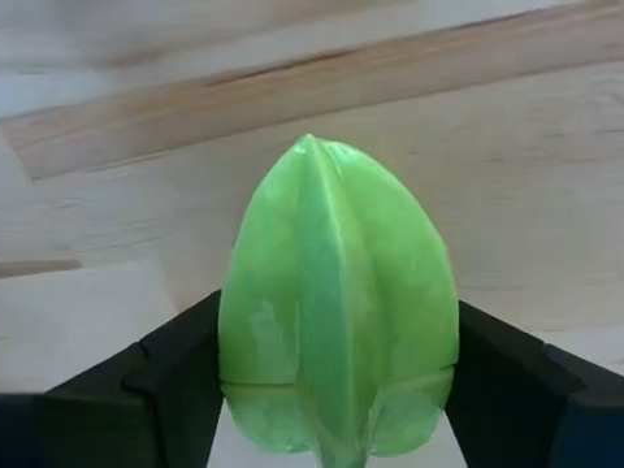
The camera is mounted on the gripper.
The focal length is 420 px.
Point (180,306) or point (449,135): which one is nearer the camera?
Point (449,135) is the nearer one.
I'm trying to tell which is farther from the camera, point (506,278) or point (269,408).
Point (506,278) is more distant.
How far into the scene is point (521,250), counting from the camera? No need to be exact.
Its depth is about 110 mm.
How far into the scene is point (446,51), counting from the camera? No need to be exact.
The depth is 83 mm.
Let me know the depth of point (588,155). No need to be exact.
Its depth is about 94 mm.
